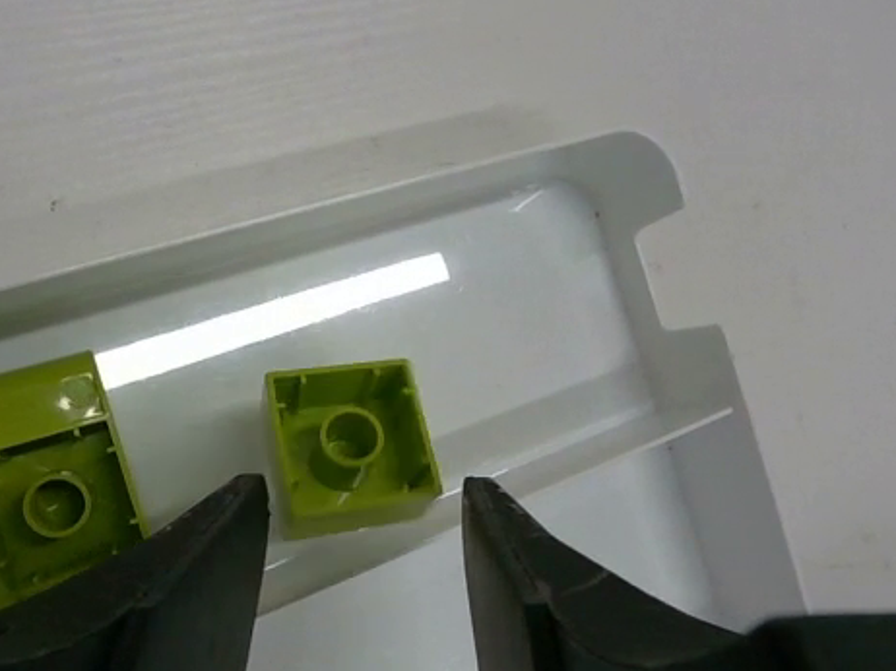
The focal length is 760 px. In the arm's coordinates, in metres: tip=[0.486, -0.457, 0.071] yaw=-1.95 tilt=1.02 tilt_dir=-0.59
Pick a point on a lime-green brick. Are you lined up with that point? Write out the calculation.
Lime-green brick: pixel (350, 437)
Going straight down, the gripper lands at: (355, 492)
Gap right in the image ≈ 0.001 m
Gap up in the image ≈ 0.012 m
Image right, in the arm's axes = (cos(yaw), sin(yaw)) = (cos(-1.95), sin(-1.95)) = (-0.370, -0.929)
Image up, in the arm's axes = (-sin(yaw), cos(yaw)) = (0.929, -0.370)
Move = gap right * image right + gap up * image up = 0.001 * (-0.370, -0.929) + 0.012 * (0.929, -0.370) = (0.011, -0.005) m
New position = tip + move = (0.486, -0.457) + (0.011, -0.005) = (0.497, -0.462) m
Distance to move = sqrt(0.011^2 + (-0.005)^2) = 0.012 m
Lined up (within 0.02 m)? 0.012 < 0.02, so yes
